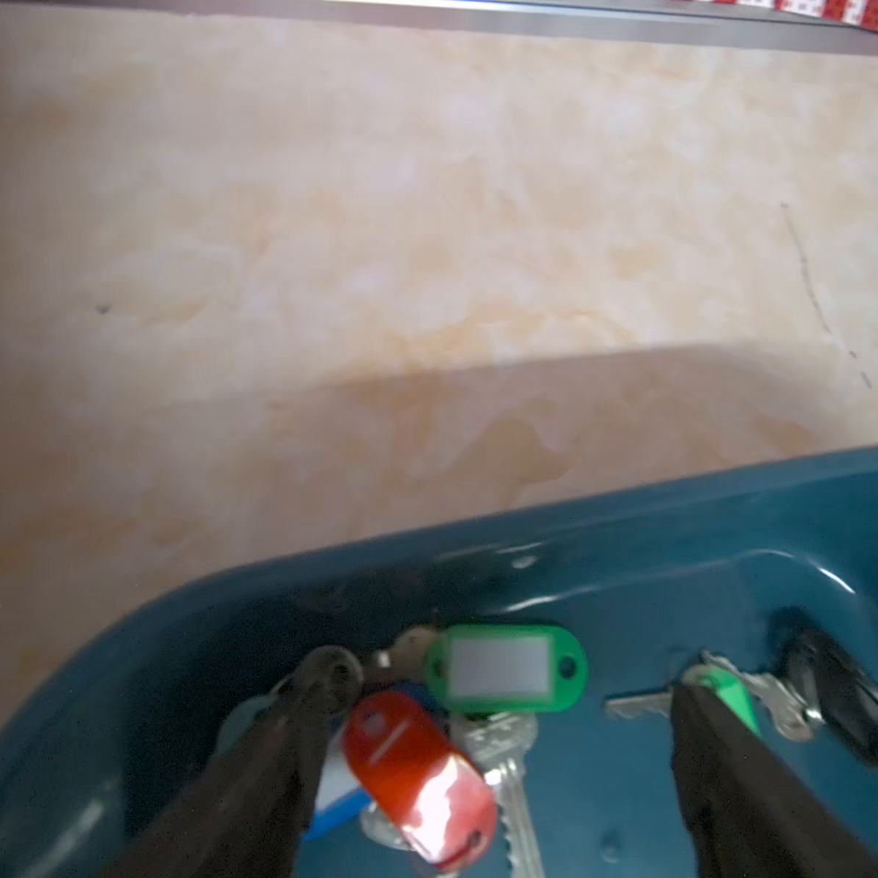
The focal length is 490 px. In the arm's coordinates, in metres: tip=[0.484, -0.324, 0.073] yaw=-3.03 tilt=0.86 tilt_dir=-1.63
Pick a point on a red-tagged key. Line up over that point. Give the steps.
Red-tagged key: at (421, 774)
Where the gripper would land: (461, 689)
Offset right in the picture: about -0.010 m
Offset up in the picture: about -0.019 m
Picture right, in the arm's axes = (cos(yaw), sin(yaw)) = (cos(-3.03), sin(-3.03)) = (-0.994, -0.111)
Picture up, in the arm's axes = (-sin(yaw), cos(yaw)) = (0.111, -0.994)
Move = offset right * picture right + offset up * picture up = -0.010 * (-0.994, -0.111) + (-0.019) * (0.111, -0.994) = (0.008, 0.020) m
Goal = tip + move = (0.484, -0.324) + (0.008, 0.020) = (0.492, -0.304) m
Distance to move = sqrt(0.008^2 + 0.020^2) = 0.022 m
Lined up to begin with (within 0.02 m)? 0.022 >= 0.02, so no
